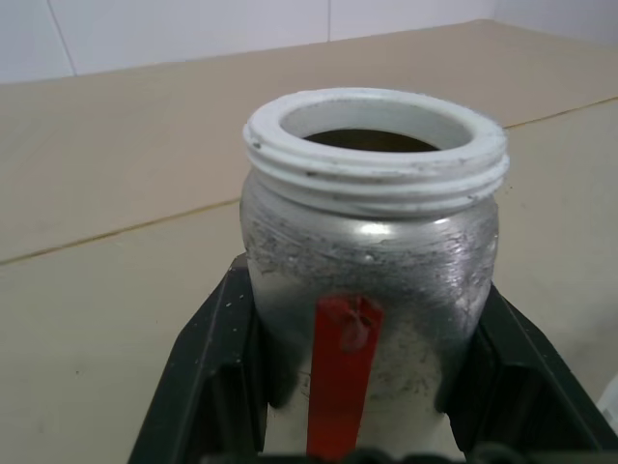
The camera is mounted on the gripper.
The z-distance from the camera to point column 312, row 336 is 6.0 centimeters.
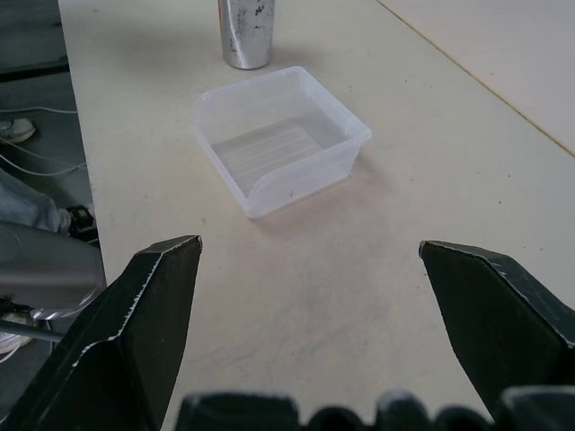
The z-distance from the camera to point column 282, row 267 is 23.2 centimeters.
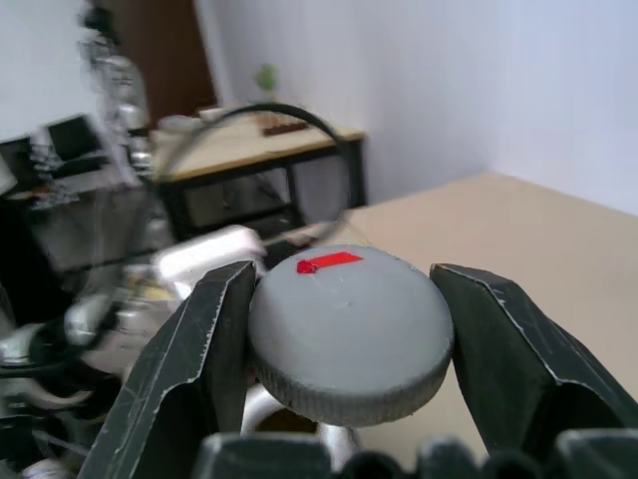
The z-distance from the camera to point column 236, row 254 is 15.8 centimeters.
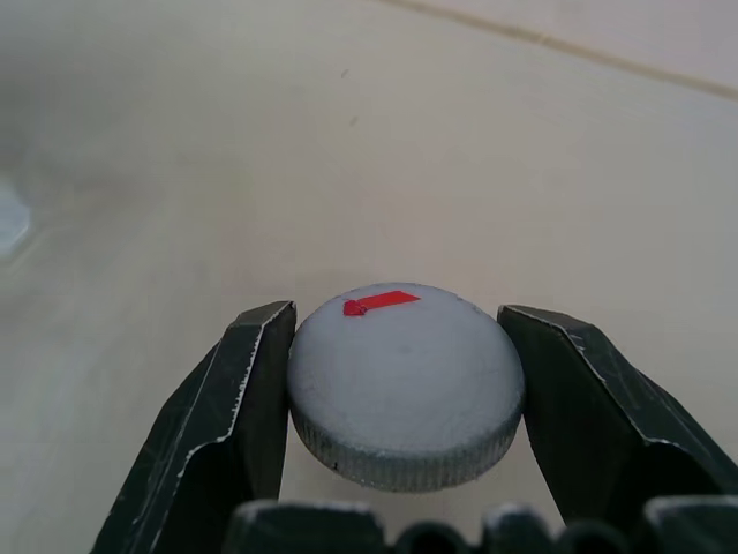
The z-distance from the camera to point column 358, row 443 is 7.0 centimeters.
